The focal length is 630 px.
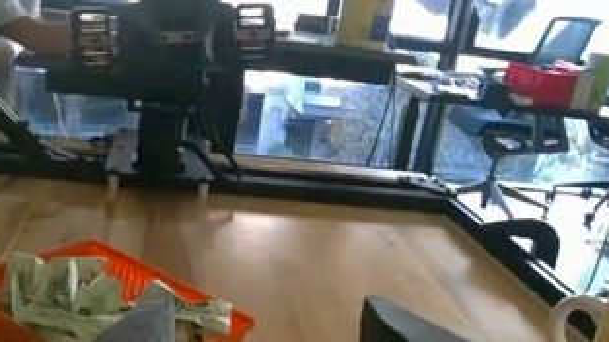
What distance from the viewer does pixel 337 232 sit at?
69.7 centimetres

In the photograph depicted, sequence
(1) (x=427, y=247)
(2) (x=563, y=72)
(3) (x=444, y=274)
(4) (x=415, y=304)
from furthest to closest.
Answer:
(2) (x=563, y=72) > (1) (x=427, y=247) > (3) (x=444, y=274) > (4) (x=415, y=304)

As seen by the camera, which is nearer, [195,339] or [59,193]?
[195,339]

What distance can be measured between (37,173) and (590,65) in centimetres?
226.1

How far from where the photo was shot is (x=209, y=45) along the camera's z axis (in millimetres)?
553

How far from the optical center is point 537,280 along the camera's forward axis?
635 millimetres

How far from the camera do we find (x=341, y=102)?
9.869ft

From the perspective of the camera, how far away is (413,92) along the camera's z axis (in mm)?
2506

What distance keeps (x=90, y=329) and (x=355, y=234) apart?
0.41m

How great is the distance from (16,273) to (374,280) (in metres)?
0.33

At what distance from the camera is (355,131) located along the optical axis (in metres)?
3.04

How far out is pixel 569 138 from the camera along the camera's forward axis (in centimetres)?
300.2

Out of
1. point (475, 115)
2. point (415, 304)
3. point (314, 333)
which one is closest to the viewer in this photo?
point (314, 333)

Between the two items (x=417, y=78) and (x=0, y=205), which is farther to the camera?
(x=417, y=78)

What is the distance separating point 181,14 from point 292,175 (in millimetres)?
291

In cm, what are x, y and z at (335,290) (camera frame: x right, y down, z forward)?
(2.5, 10.5, 55.6)

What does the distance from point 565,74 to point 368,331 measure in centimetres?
259.0

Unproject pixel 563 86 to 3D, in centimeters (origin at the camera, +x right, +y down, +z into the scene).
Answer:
(93.9, -30.6, 250.6)

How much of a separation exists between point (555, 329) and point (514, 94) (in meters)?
2.23

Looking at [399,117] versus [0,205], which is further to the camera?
[399,117]

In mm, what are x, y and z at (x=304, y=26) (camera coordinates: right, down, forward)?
(-6, -313, 1415)

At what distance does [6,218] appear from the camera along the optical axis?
0.57 metres

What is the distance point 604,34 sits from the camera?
3.56 m
